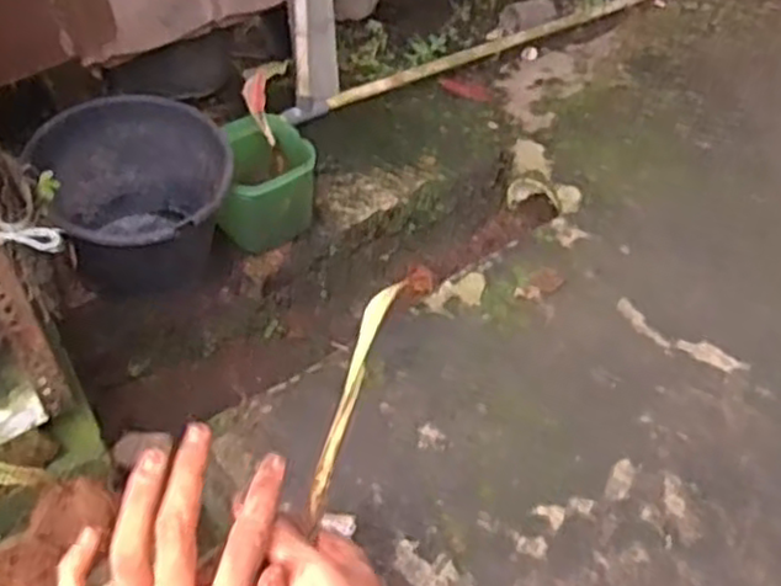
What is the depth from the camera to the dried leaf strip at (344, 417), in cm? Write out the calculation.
Opposite edges: (400, 281), (308, 534)
Real size parallel to the image plane ≈ 15.8 cm
Apparent size = √((400 − 308)² + (534 − 281)²) = 269 px
Focal length ≈ 830 px
Distance from the camera = focal length × real size / apparent size = 830 × 15.8 / 269 = 48.8 cm
